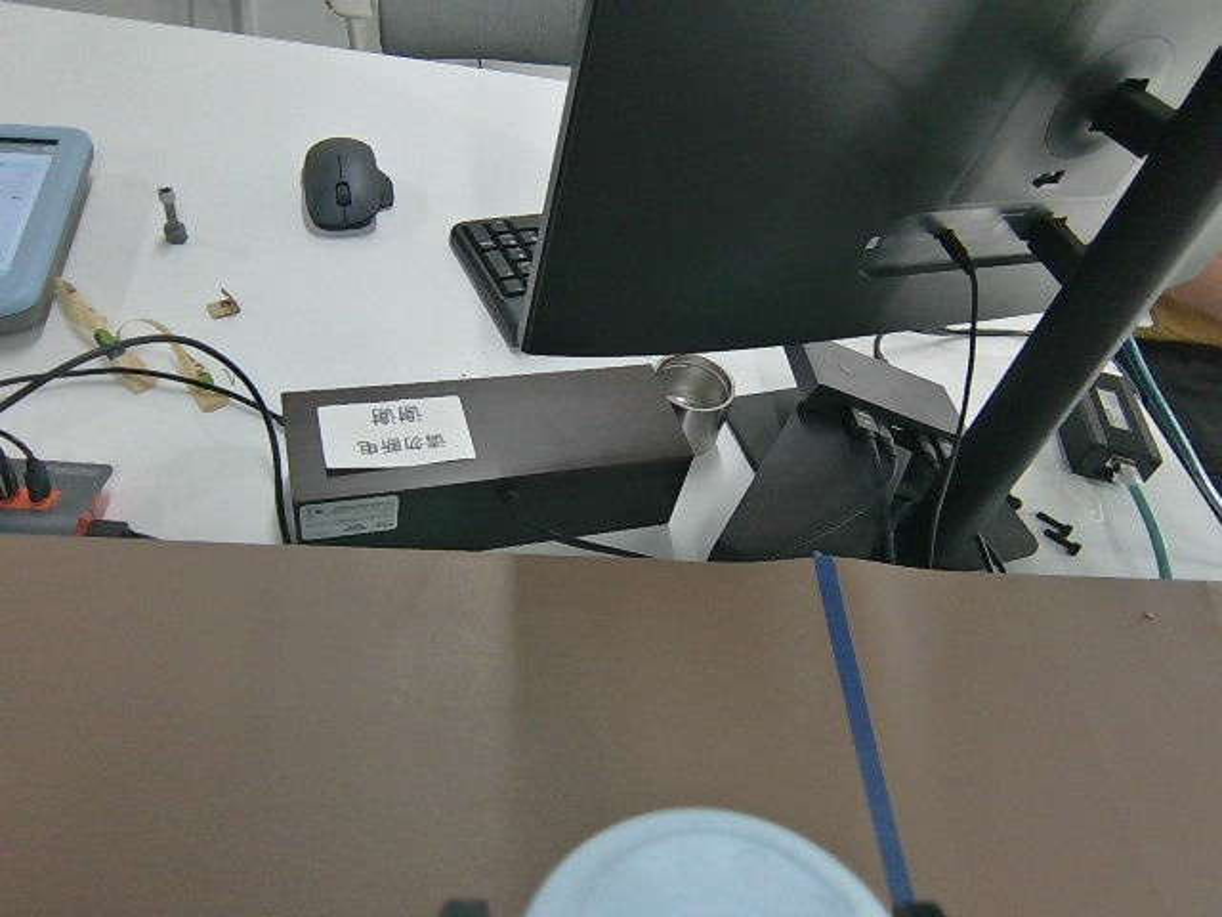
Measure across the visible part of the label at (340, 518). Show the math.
Real size ≈ 5.1 cm
Opposite edges: (299, 524), (398, 511)
Size in the image = √((398 - 299)² + (524 - 511)²) = 100 px
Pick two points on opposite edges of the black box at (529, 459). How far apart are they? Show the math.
Real size ≈ 22.3 cm
Opposite edges: (291, 478), (688, 447)
Size in the image = √((688 - 291)² + (478 - 447)²) = 398 px
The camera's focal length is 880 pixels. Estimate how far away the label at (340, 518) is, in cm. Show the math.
Distance from the camera = focal length · real size / size in the image = 880 · 5.1 / 100 = 44.9 cm
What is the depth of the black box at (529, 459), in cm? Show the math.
Distance from the camera = focal length · real size / size in the image = 880 · 22.3 / 398 = 49.3 cm
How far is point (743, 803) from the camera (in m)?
0.353
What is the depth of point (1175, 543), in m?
0.655
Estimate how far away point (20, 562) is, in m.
0.362
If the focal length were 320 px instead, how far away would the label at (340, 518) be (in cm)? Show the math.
Distance from the camera = focal length · real size / size in the image = 320 · 5.1 / 100 = 16.3 cm
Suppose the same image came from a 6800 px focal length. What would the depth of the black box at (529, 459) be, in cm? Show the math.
Distance from the camera = focal length · real size / size in the image = 6800 · 22.3 / 398 = 381.0 cm
